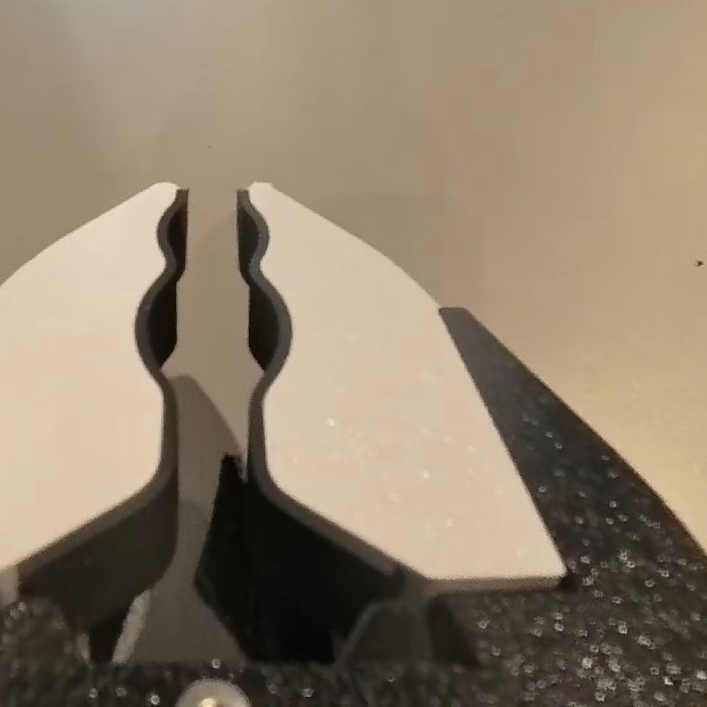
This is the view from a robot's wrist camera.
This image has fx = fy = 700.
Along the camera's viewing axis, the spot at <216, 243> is 0.207 metres out.
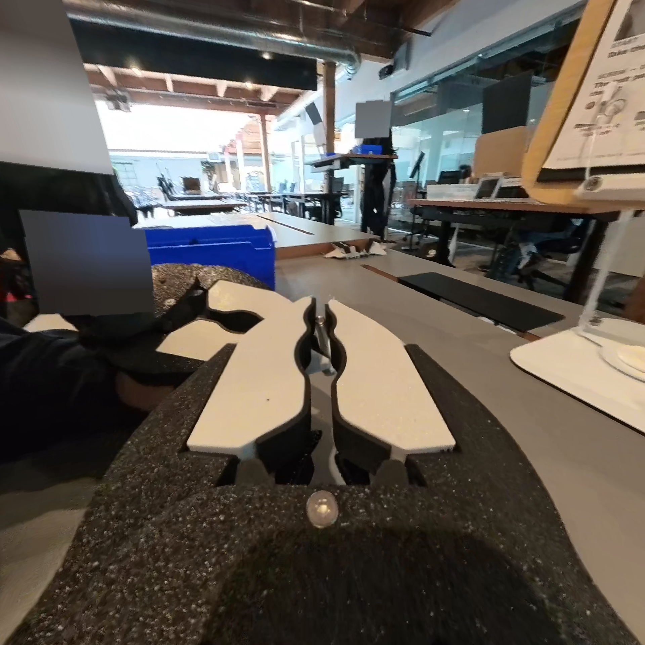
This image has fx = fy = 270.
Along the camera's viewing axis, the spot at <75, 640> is 0.036 metres out.
